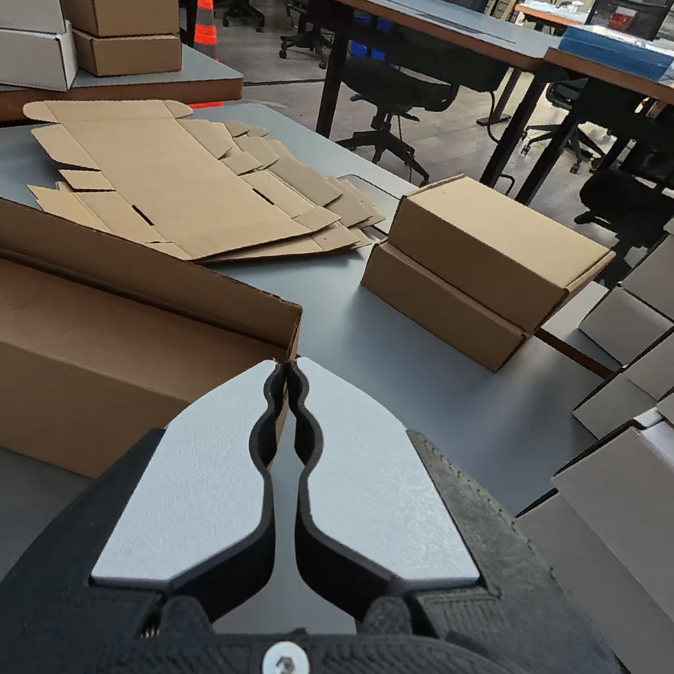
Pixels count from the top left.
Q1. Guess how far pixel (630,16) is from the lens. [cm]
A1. 310.5 centimeters

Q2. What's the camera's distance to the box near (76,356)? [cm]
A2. 13.8 centimeters

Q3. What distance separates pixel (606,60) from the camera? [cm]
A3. 138.0 centimeters

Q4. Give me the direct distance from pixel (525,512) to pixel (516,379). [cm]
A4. 14.5 centimeters

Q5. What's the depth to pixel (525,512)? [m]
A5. 0.242 meters

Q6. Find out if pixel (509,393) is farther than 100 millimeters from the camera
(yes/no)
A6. yes

